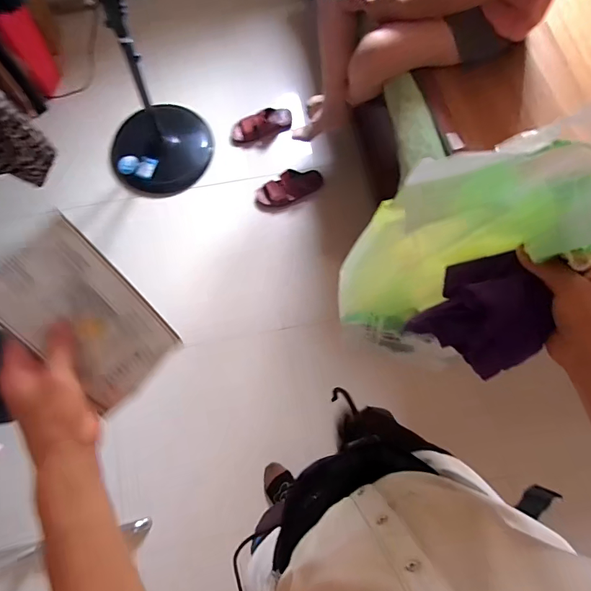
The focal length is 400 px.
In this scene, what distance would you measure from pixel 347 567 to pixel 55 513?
0.802 feet

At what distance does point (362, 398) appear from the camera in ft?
4.58

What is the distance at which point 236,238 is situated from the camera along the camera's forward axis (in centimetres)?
148.5

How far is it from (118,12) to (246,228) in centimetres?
71.0

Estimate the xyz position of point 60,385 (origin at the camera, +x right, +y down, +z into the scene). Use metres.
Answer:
(-0.194, 0.075, 0.320)

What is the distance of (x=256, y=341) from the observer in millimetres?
1465

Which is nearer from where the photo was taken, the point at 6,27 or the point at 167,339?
the point at 167,339

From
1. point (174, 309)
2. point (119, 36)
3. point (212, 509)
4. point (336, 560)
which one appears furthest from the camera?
point (174, 309)

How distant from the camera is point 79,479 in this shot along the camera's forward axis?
31.3 cm

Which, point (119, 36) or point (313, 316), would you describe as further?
point (313, 316)

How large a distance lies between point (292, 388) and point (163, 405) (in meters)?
0.45

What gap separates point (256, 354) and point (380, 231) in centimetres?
103.9

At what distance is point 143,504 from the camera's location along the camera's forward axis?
119.8 cm

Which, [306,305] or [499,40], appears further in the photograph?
[306,305]

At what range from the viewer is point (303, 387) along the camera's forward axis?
144.3 centimetres

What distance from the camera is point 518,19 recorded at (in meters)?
1.04

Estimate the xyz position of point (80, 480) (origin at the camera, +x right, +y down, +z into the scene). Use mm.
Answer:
(-175, 151, 313)

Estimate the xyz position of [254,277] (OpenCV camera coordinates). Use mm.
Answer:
(-155, -65, 1475)

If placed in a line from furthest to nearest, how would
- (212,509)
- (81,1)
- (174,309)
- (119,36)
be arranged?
(81,1) → (174,309) → (212,509) → (119,36)

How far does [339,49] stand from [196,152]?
1.992ft

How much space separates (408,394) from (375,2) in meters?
1.10

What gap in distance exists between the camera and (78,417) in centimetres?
32.4

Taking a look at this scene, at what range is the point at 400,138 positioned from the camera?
107.8 cm
